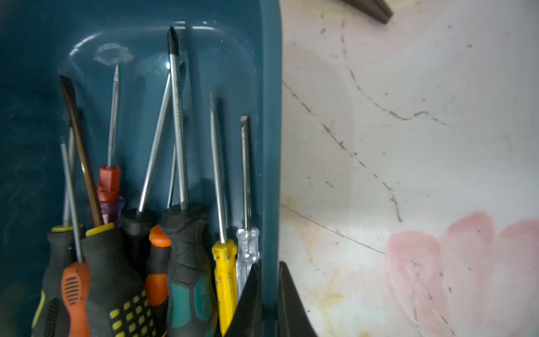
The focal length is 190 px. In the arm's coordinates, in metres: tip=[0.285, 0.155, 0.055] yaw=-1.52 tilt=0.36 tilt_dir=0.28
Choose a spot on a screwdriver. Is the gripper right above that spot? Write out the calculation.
Screwdriver: pixel (225, 249)
Where the gripper would land: (267, 273)
Error right in the image ≈ -0.028 m
Error up in the image ≈ -0.001 m
Image right, in the arm's axes = (cos(yaw), sin(yaw)) = (cos(-1.52), sin(-1.52)) = (0.051, -0.999)
Image up, in the arm's axes = (-sin(yaw), cos(yaw)) = (0.999, 0.051)
Move = error right × image right + error up × image up = -0.028 × (0.051, -0.999) + (-0.001) × (0.999, 0.051) = (-0.002, 0.028) m
Target = tip + move = (0.285, 0.155) + (-0.002, 0.028) = (0.283, 0.183) m
Length of the move = √((-0.002)² + 0.028²) = 0.028 m
Lined up (within 0.02 m)? 0.028 ≥ 0.02, so no
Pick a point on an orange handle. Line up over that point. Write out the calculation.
Orange handle: pixel (75, 277)
Where the gripper would land: (267, 273)
Error right in the image ≈ -0.114 m
Error up in the image ≈ -0.013 m
Image right, in the arm's axes = (cos(yaw), sin(yaw)) = (cos(-1.52), sin(-1.52)) = (0.051, -0.999)
Image up, in the arm's axes = (-sin(yaw), cos(yaw)) = (0.999, 0.051)
Move = error right × image right + error up × image up = -0.114 × (0.051, -0.999) + (-0.013) × (0.999, 0.051) = (-0.019, 0.113) m
Target = tip + move = (0.285, 0.155) + (-0.019, 0.113) = (0.266, 0.268) m
Length of the move = √((-0.019)² + 0.113²) = 0.115 m
Lined up to begin with (within 0.02 m)? 0.115 ≥ 0.02, so no
